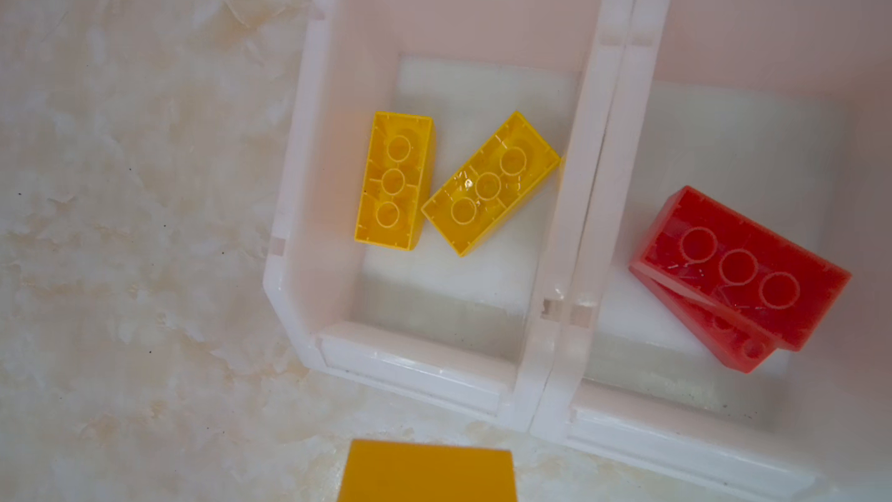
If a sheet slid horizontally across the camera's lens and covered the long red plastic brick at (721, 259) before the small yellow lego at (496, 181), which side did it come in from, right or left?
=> right
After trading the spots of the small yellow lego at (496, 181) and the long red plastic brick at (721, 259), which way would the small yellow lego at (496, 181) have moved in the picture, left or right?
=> right
